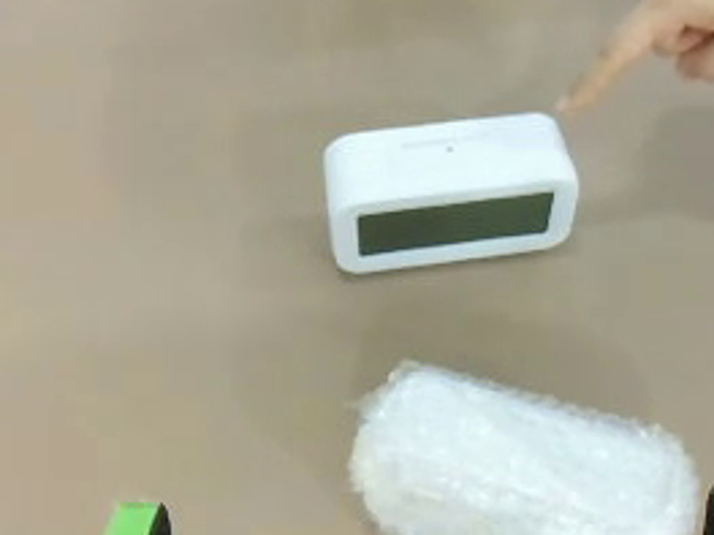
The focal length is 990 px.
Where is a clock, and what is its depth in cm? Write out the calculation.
Pixel: (457, 191)
Endpoints: (329, 207), (576, 175)
Size in pixels = √((576 - 329)² + (207 - 175)²) = 249 px
True size ≈ 13.2 cm
Distance = focal length · true size / size in pixels = 990 · 13.2 / 249 = 52.5 cm
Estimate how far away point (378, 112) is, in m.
0.635
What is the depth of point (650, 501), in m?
0.413
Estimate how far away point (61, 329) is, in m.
0.545
